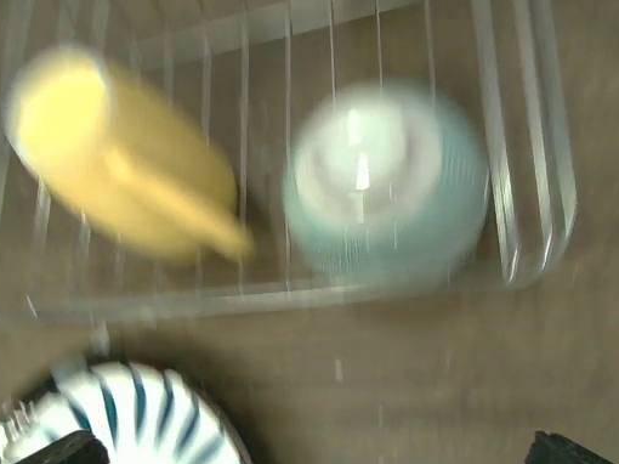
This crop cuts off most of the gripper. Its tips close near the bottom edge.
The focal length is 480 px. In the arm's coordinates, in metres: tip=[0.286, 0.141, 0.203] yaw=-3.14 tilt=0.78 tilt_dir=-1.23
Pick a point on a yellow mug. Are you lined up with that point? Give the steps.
Yellow mug: pixel (121, 157)
Where the gripper would land, going straight down: (419, 444)
Error right in the picture ≈ -0.111 m
Error up in the picture ≈ 0.125 m
Picture right, in the arm's axes = (cos(yaw), sin(yaw)) = (cos(-3.14), sin(-3.14)) = (-1.000, -0.002)
Picture up, in the arm's axes = (-sin(yaw), cos(yaw)) = (0.002, -1.000)
Move = error right * picture right + error up * picture up = -0.111 * (-1.000, -0.002) + 0.125 * (0.002, -1.000) = (0.111, -0.125) m
Goal = tip + move = (0.286, 0.141) + (0.111, -0.125) = (0.397, 0.016) m
Length of the move = sqrt(0.111^2 + (-0.125)^2) = 0.167 m
Lined up (within 0.02 m)? 0.167 >= 0.02, so no
